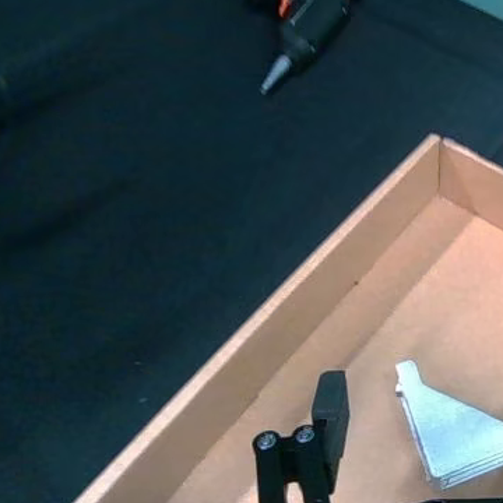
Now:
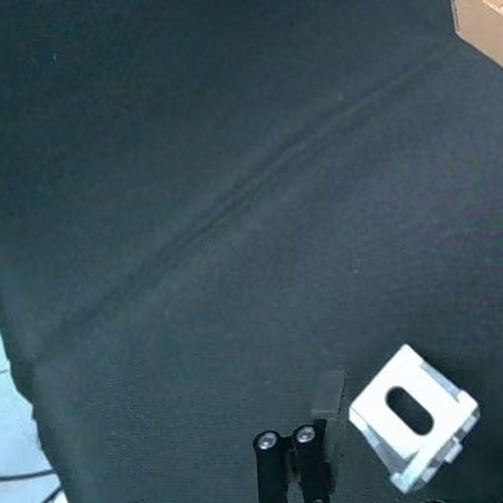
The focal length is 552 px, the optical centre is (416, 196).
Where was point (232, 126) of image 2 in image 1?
out of view
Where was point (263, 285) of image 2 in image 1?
out of view
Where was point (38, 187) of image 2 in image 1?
out of view
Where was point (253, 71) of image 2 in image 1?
out of view
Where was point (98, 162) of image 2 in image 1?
out of view
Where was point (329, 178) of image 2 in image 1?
out of view
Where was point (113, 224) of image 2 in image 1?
out of view
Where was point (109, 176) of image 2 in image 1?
out of view
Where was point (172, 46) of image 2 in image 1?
out of view
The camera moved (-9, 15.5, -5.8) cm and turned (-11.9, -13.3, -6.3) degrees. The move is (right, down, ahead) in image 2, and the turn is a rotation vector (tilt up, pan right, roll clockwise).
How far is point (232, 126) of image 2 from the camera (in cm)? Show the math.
Same point in image 1: out of view, so can't triangulate
Depth by eye: about 28.4 cm
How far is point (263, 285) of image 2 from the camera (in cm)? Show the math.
Same point in image 1: out of view, so can't triangulate
Depth by eye: about 24.4 cm
